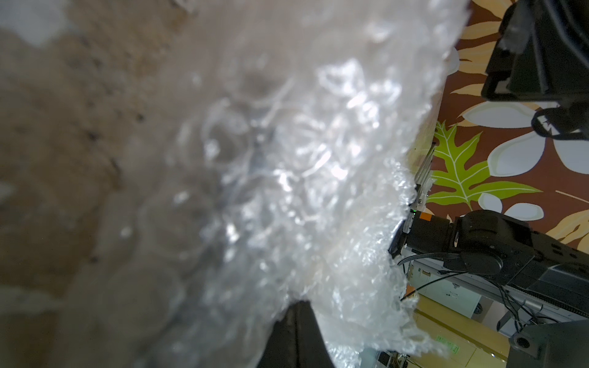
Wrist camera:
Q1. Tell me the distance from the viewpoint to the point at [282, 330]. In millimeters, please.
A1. 68 mm

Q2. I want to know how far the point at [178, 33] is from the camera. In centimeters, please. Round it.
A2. 5 cm

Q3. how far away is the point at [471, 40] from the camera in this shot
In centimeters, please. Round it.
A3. 44 cm

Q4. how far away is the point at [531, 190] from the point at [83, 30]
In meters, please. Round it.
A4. 0.72 m

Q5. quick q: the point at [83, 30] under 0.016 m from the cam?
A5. Nope

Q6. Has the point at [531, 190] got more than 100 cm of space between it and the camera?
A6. Nope

